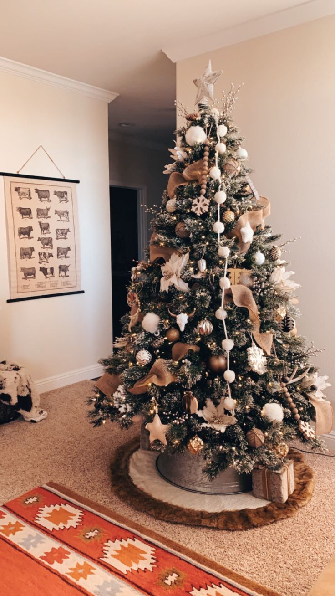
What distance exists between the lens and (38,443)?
284 centimetres

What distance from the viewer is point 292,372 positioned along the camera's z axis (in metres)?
2.22

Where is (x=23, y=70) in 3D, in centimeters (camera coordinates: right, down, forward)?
(-109, -173, 341)

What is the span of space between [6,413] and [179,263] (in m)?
1.83

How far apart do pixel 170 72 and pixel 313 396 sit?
2.74 metres

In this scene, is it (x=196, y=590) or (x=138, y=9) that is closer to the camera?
(x=196, y=590)

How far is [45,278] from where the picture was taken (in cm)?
372

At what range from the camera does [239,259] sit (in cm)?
211

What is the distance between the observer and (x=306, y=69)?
2.66m

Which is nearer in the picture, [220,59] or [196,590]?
[196,590]

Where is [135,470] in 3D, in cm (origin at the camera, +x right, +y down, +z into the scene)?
(-17, 94, 246)

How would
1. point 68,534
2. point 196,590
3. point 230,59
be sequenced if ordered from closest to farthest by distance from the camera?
point 196,590, point 68,534, point 230,59

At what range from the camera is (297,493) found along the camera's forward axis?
2.22m

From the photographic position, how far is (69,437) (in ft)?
9.56

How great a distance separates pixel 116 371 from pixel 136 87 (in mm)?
2675

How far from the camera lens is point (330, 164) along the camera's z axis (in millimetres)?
2623

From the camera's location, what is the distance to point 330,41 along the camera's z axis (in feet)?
8.39

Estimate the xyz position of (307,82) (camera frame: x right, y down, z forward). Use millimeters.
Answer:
(830, -1279, 2662)

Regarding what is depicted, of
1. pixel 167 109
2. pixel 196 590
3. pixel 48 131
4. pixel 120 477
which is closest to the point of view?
pixel 196 590

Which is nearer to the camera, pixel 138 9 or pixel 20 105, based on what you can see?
pixel 138 9

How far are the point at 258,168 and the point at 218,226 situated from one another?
107 cm

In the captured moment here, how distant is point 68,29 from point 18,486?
2739 millimetres

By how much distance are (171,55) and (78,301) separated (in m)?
2.11
